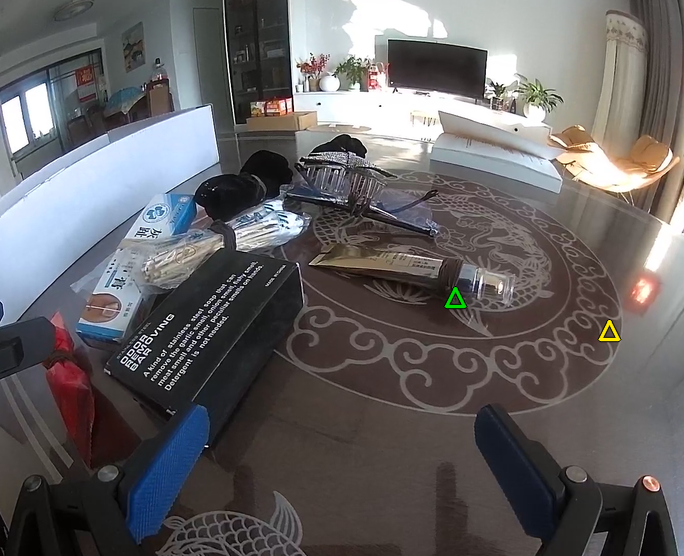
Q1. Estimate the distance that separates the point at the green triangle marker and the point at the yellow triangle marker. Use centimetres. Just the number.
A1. 12.8

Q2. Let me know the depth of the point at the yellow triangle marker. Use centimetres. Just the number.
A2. 16.7

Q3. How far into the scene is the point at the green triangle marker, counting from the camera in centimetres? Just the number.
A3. 19.4

